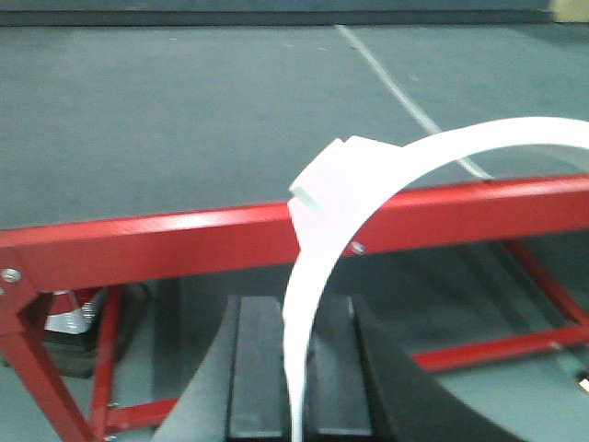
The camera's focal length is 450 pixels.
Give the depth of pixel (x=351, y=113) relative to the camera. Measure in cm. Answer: Approx. 90.1 centimeters.
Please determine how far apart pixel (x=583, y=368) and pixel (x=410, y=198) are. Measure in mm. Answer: Approx. 1118 millimeters.
